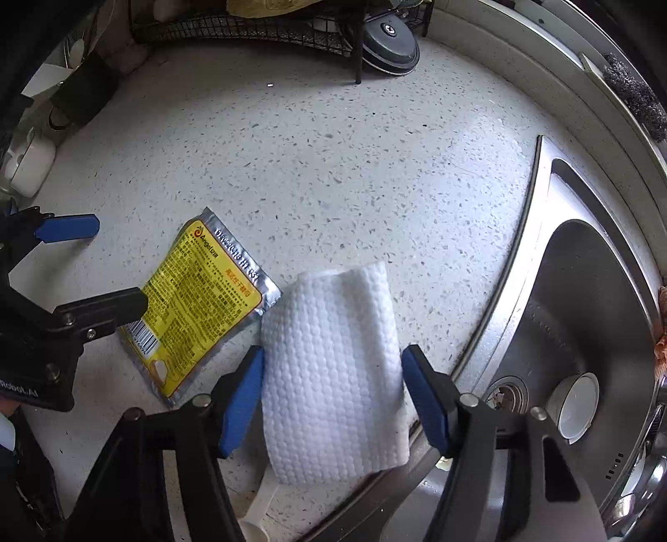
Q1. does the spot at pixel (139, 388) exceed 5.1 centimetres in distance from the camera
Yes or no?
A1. yes

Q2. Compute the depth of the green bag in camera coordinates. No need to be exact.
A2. no green bag in this image

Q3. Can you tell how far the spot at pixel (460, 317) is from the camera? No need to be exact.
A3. about 12 centimetres

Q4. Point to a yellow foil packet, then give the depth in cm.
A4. (195, 304), 11 centimetres

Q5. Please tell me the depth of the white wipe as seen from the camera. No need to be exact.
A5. about 10 centimetres

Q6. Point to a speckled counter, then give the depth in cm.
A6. (333, 166), 13 centimetres

